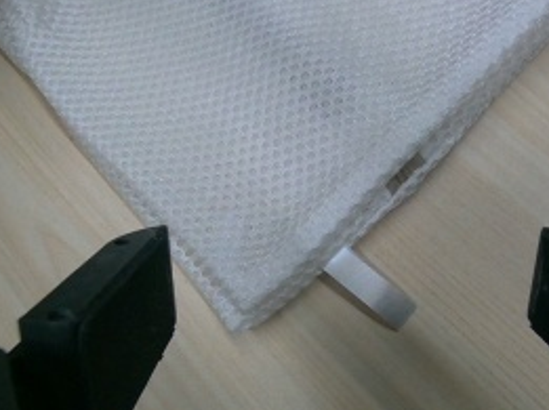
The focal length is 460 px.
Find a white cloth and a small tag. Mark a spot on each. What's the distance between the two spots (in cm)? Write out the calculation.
White cloth: pixel (251, 89), depth ≈ 17.0 cm
Small tag: pixel (352, 272), depth ≈ 15.2 cm
Difference across the image ≈ 7.5 cm
Depth difference = 17.0 - 15.2 = 1.8 cm
Straight-line distance = √(difference across the image² + depth difference²) = √(7.5² + 1.8²) = 7.7 cm
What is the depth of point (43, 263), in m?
0.171
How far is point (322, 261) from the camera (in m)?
0.154
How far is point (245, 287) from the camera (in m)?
0.154
